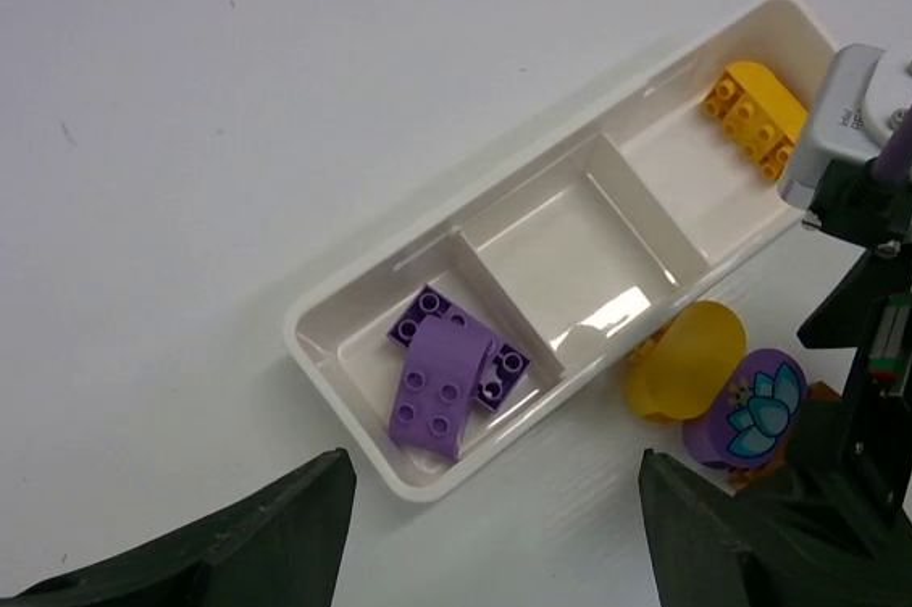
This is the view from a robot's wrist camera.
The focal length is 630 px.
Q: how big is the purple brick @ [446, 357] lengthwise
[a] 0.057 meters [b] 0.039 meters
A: [a] 0.057 meters
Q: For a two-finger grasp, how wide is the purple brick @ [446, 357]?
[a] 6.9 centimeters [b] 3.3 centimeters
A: [b] 3.3 centimeters
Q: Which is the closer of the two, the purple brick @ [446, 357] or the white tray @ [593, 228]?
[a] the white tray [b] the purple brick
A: [b] the purple brick
